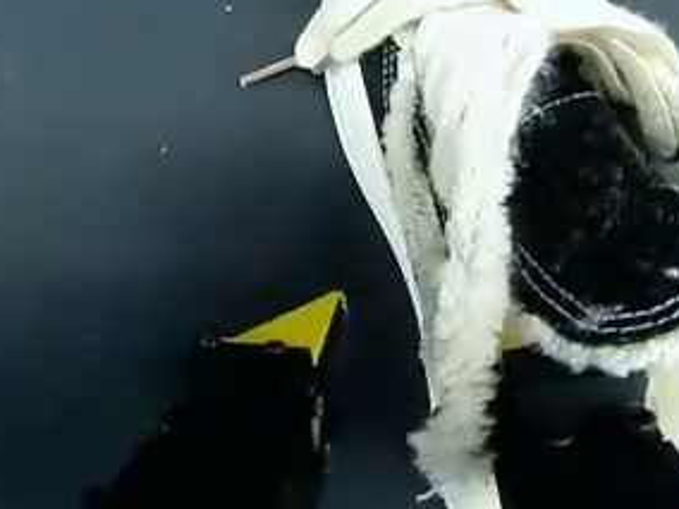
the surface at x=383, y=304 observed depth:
17.2 cm
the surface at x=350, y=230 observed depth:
17.2 cm
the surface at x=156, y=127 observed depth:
16.7 cm
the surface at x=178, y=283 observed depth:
16.7 cm
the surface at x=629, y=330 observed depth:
7.2 cm
